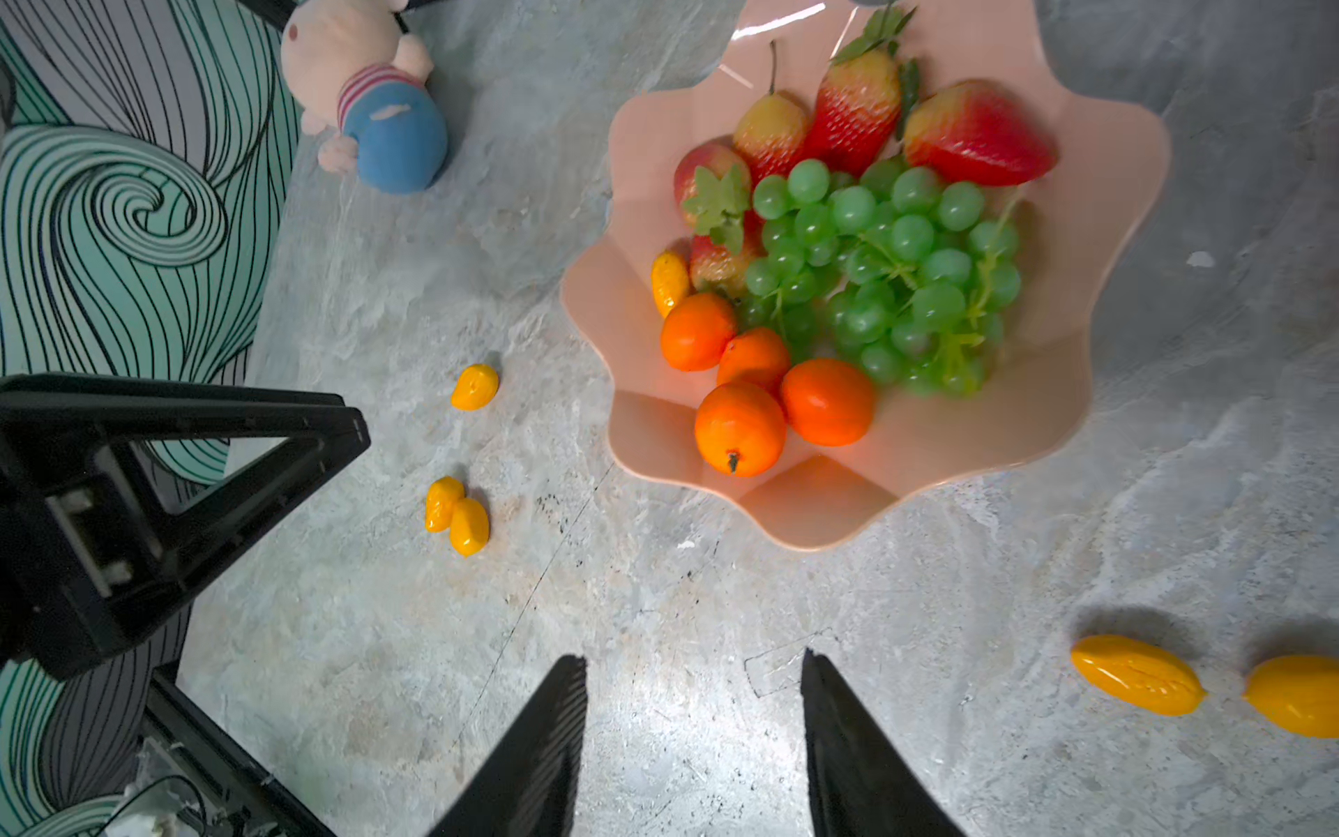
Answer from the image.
[request] Suppose the fruit bowl located at [936, 440] gets bumped rightward in the photo. Does that move it toward the centre?
[reply] no
[request] Measuring distance in pixels from the image's bottom edge, which of the pink plush doll located at [356, 68] or the tangerine located at [825, 388] is farther?
[reply] the pink plush doll
[request] To keep the pink plush doll located at [356, 68] from colliding with the tangerine located at [825, 388], which sideways direction in the image should it not be moved, left or right?
[reply] right
[request] Which way, left or right, is the correct direction to pan the camera to centre the pink plush doll located at [356, 68]?
[reply] left
[request] A robot must reject the incorrect claim about distance to the camera. Which does it reject: the pink plush doll located at [356, 68] is nearer or the tangerine located at [825, 388] is nearer?
[reply] the pink plush doll is nearer
[request] If the left and right halves of the photo were swapped, would the part of the fruit bowl located at [936, 440] end up in the right half?
[reply] no
